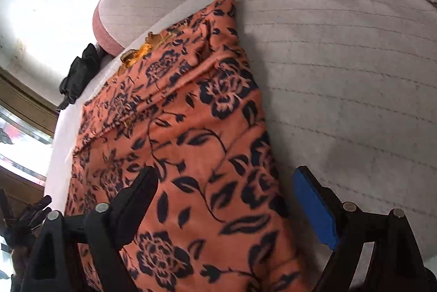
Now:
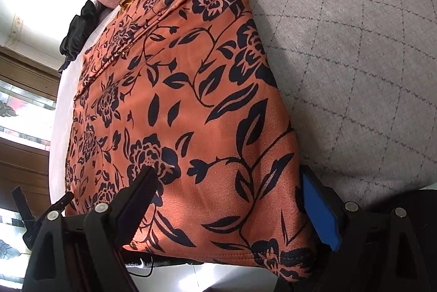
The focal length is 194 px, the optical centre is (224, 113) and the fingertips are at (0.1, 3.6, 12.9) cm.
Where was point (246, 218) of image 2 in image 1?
out of view
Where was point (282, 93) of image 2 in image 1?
[292, 218]
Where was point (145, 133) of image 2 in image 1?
[155, 227]
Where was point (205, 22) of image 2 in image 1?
[214, 119]
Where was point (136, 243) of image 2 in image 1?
out of view
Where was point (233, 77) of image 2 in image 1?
[245, 199]
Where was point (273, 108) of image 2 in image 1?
[284, 241]
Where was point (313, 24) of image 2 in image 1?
[328, 142]
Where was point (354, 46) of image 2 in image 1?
[366, 170]
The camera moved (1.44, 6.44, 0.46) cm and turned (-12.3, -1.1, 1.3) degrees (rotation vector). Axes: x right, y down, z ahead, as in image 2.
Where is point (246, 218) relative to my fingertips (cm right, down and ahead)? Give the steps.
Match in image 1: out of view, so can't triangulate
Depth by eye ≈ 11.8 cm
Right of the camera ≈ 1.5 cm
Down from the camera ≈ 7.2 cm
From the fingertips = (right, down, depth) − fingertips = (1.5, 7.2, 11.8) − (0.1, 3.6, 12.9) = (1.4, 3.6, -1.1) cm
If I closed now, would that point be between the fingertips? no
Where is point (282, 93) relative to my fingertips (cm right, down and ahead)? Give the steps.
Match in image 1: (292, 218)
Lens distortion: too large to triangulate
Depth by eye ≈ 13.7 cm
Right of the camera ≈ 4.3 cm
Down from the camera ≈ -1.5 cm
From the fingertips = (right, down, depth) − fingertips = (4.3, -1.5, 13.7) − (0.1, 3.6, 12.9) = (4.2, -5.1, 0.8) cm
If I closed now, would that point be between the fingertips? no
